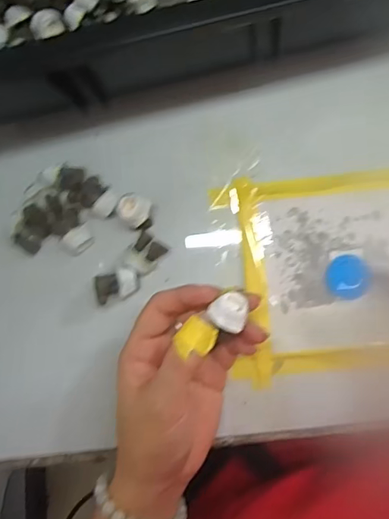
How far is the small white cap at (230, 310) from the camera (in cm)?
26.7
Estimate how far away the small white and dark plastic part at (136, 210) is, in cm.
31.8
